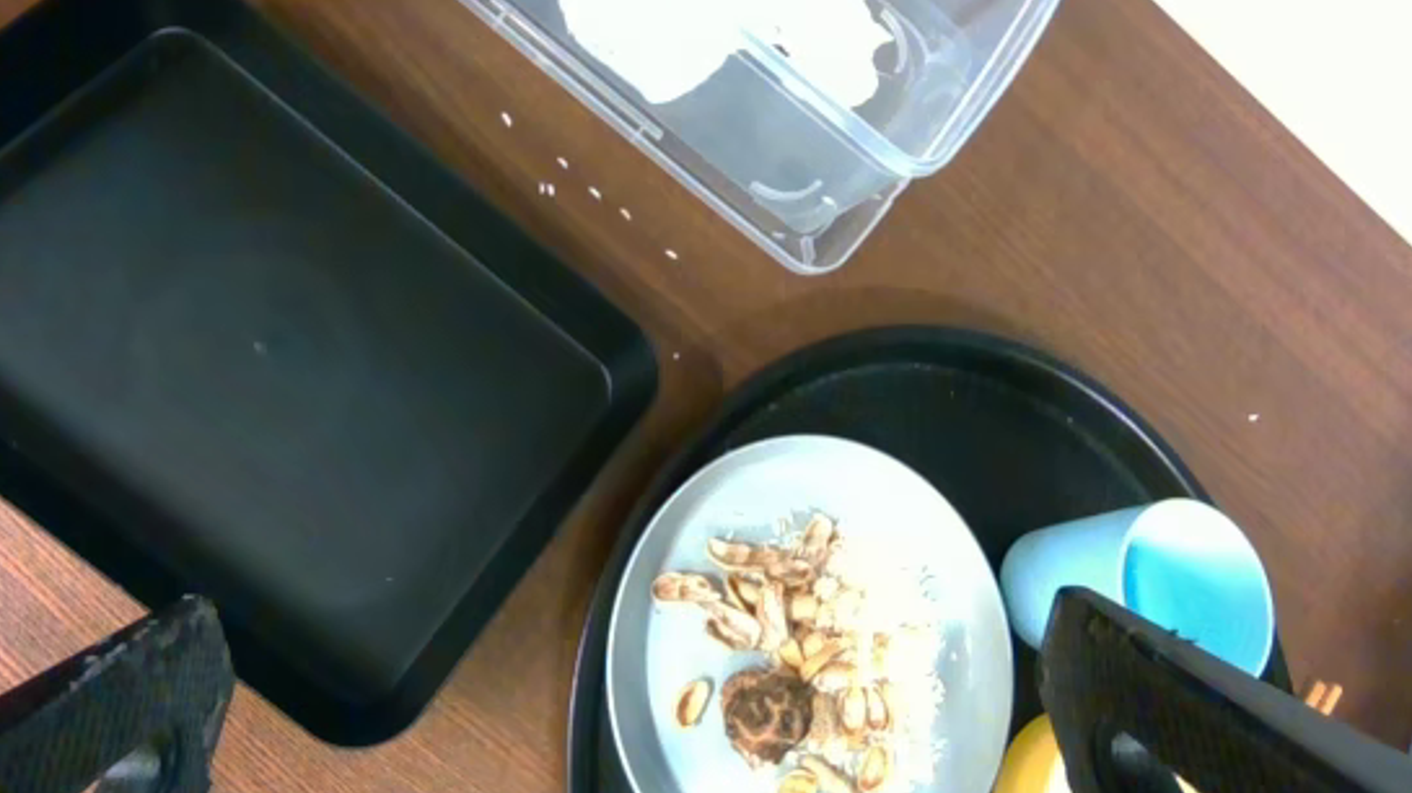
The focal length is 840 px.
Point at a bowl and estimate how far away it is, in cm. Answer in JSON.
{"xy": [791, 478], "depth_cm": 37.1}
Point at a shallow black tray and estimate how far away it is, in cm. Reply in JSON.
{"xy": [177, 296], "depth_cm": 32.9}
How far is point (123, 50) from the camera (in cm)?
34.5
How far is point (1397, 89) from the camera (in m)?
0.50
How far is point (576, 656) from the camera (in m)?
0.34
